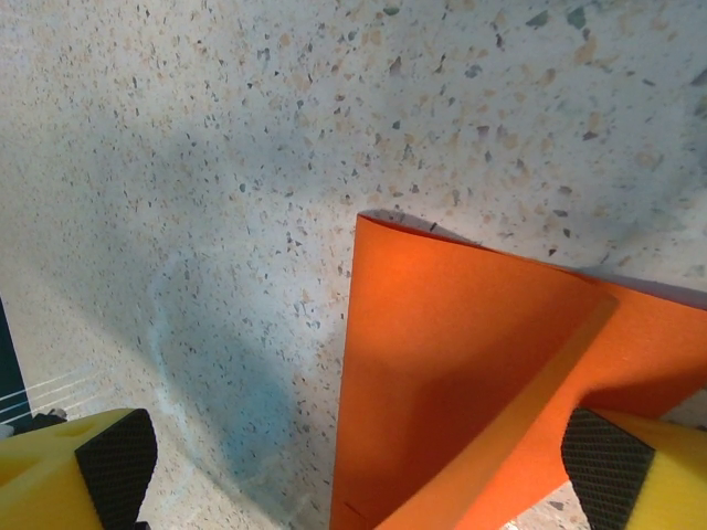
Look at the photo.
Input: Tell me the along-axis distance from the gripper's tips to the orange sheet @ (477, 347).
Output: The orange sheet @ (477, 347) lies ahead of the gripper tips, along the gripper axis, by 0.015 meters.
